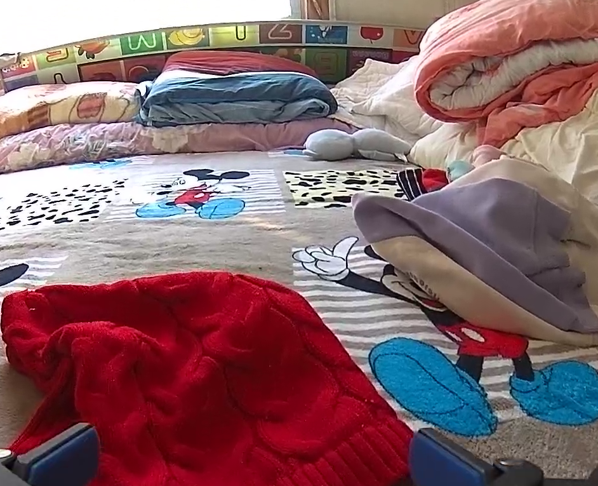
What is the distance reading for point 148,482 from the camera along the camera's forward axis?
0.23m

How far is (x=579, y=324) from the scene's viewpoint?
1.339 feet

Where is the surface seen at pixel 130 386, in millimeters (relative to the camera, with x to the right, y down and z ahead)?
(-105, 88, 272)

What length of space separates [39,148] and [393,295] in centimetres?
122.3

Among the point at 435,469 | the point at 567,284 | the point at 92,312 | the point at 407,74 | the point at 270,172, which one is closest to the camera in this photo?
the point at 435,469

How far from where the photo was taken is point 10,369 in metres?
0.35

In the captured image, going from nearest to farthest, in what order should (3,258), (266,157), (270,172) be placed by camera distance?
1. (3,258)
2. (270,172)
3. (266,157)

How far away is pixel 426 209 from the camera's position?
52.7 cm

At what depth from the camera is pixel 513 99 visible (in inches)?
33.25

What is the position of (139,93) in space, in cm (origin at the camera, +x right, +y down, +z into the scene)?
(-47.0, -47.0, 133.6)

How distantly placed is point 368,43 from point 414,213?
1430 millimetres

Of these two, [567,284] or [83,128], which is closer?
[567,284]

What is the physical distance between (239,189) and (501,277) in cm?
57.4

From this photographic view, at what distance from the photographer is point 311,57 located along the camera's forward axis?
1.73 metres

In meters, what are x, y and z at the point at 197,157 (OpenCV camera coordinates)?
(-0.267, -0.236, 1.245)

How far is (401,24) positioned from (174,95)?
992 mm

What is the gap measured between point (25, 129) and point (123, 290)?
1.28 m

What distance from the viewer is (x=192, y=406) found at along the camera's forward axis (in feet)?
0.94

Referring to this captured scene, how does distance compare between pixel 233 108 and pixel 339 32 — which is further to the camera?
pixel 339 32

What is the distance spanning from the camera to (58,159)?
1.27 m

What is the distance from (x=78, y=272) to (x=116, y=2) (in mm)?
1584

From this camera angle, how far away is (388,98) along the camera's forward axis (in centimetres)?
131.6

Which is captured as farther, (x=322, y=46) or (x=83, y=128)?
(x=322, y=46)
